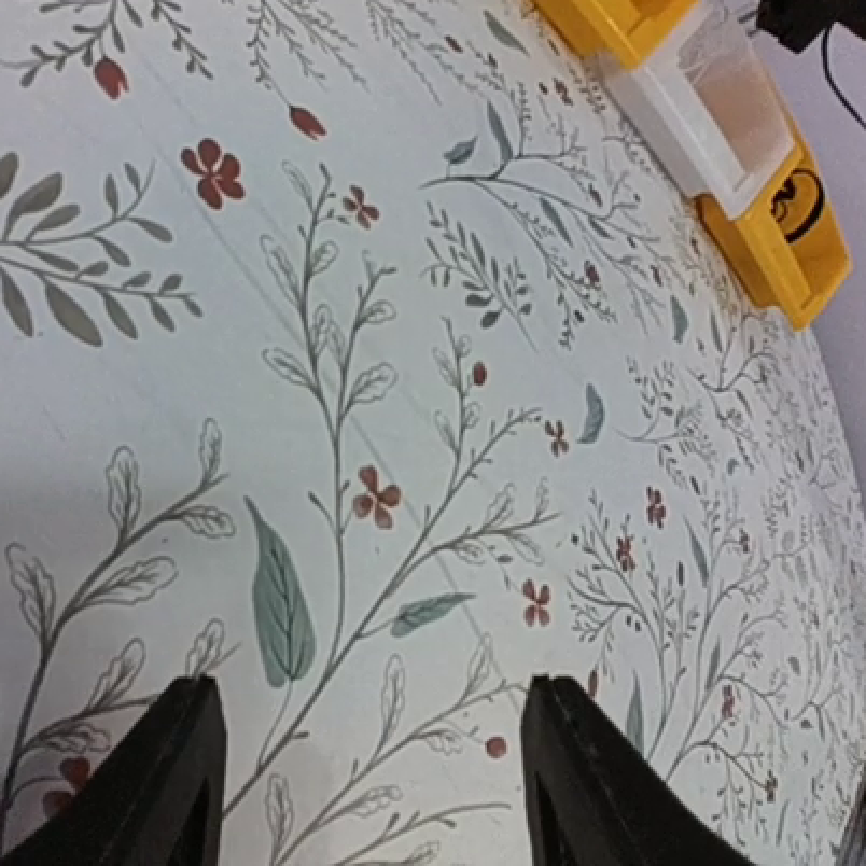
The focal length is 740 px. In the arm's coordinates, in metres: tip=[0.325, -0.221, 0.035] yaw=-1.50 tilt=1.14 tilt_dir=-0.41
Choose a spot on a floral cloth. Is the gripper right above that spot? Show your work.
Floral cloth: pixel (194, 294)
Going straight down, the gripper lands at: (234, 704)
Offset right in the picture ≈ -0.016 m
Offset up in the picture ≈ 0.076 m
Picture right, in the arm's axes = (cos(yaw), sin(yaw)) = (cos(-1.50), sin(-1.50)) = (0.071, -0.997)
Picture up, in the arm's axes = (-sin(yaw), cos(yaw)) = (0.997, 0.071)
Move = offset right × picture right + offset up × picture up = -0.016 × (0.071, -0.997) + 0.076 × (0.997, 0.071) = (0.075, 0.021) m
New position = tip + move = (0.325, -0.221) + (0.075, 0.021) = (0.400, -0.200) m
Length of the move = √(0.075² + 0.021²) = 0.078 m
Lined up (within 0.02 m)? 0.078 ≥ 0.02, so no
